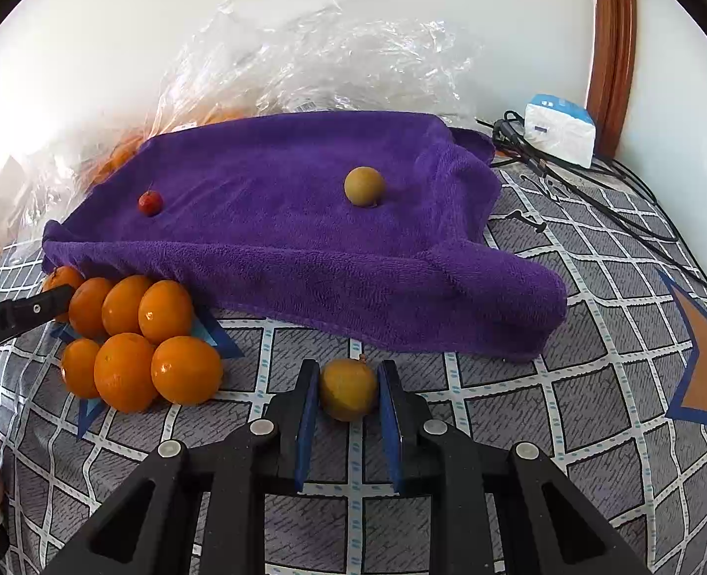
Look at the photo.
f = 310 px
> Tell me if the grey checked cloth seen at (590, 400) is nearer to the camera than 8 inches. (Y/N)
Y
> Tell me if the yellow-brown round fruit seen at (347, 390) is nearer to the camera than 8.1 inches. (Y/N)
Y
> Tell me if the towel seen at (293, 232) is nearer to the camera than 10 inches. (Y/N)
Y
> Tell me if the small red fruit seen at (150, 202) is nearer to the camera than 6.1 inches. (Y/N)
N
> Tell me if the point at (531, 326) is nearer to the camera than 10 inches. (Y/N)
Y
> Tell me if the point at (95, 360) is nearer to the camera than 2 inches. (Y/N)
N
